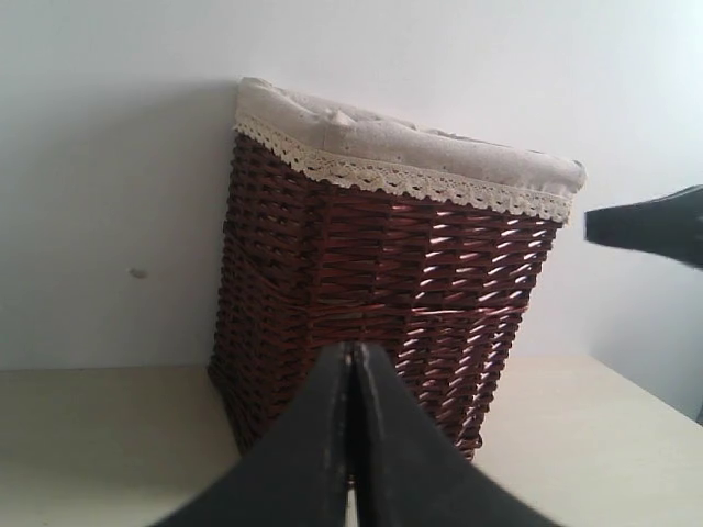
The surface at (32, 468) sits four hundred seventy-eight millimetres from the camera.
From the viewpoint, the surface at (662, 306) is farther than the surface at (138, 300) by approximately four hundred seventy-two millimetres.
Looking through the camera, the surface at (148, 111) is about five hundred sixty-three millimetres away.
The surface at (445, 156) lies at roughly four hundred thirty-four millimetres from the camera.
The surface at (29, 211) appears at a camera distance of five hundred fifty millimetres.
